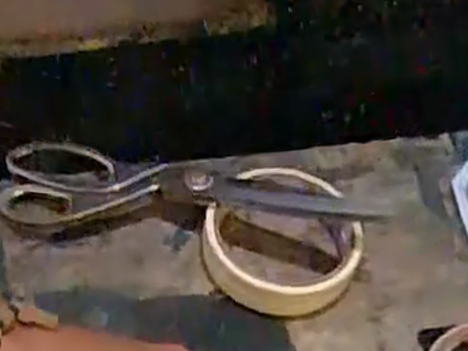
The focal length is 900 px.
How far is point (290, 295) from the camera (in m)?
0.51
